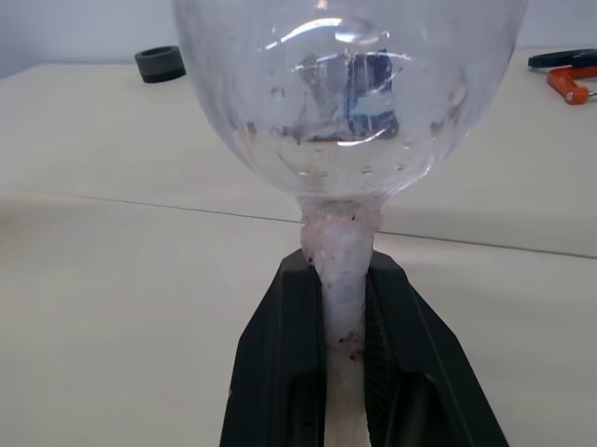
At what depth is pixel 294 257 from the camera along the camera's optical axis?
0.082m

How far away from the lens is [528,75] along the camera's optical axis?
1.328 ft

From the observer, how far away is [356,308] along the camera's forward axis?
0.073m

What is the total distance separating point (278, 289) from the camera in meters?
0.072

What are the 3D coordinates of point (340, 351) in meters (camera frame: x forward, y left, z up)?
(0.072, -0.009, -0.025)

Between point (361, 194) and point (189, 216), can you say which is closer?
point (361, 194)

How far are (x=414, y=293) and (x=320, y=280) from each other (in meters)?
0.018

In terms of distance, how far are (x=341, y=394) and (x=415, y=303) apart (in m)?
0.023

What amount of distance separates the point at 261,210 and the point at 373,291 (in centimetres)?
18.4

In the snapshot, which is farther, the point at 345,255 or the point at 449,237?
the point at 449,237

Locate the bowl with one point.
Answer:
(346, 94)

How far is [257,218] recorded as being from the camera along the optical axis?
0.243m

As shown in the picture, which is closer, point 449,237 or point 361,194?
point 361,194

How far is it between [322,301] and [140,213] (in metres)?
0.226

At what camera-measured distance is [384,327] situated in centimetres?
6.4

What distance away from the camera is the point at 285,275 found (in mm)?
75

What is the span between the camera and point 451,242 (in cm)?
21.0

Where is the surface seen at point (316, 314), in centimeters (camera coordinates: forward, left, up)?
(6.6, -0.3, -1.6)
